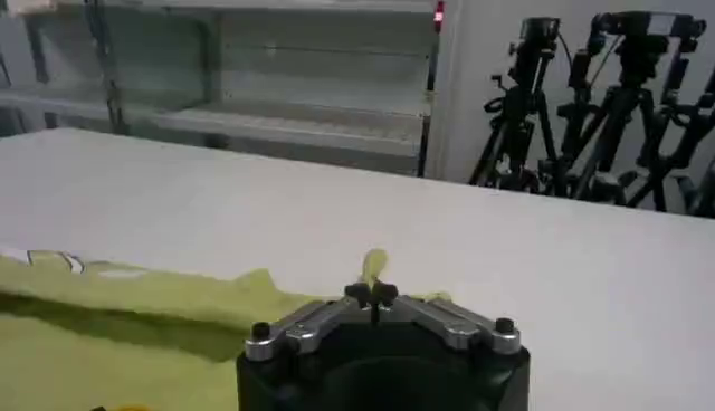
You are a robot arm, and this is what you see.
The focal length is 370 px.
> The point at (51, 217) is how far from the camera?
About 418 mm
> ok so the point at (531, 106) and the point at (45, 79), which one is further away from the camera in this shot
The point at (45, 79)
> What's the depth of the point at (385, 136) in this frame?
About 1060 mm
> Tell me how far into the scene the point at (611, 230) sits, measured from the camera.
About 453 mm
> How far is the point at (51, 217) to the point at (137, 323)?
About 254 mm
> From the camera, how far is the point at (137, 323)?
About 268 mm
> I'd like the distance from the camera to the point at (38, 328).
About 260 mm
